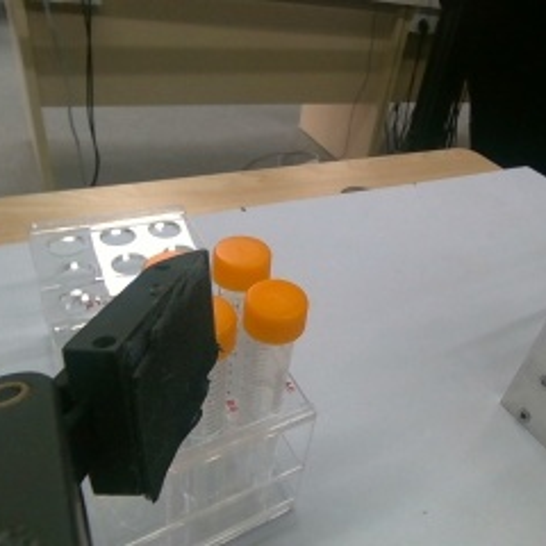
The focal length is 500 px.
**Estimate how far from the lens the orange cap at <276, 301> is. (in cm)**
Approx. 16 centimeters

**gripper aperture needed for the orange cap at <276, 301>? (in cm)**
Approx. 2 centimeters

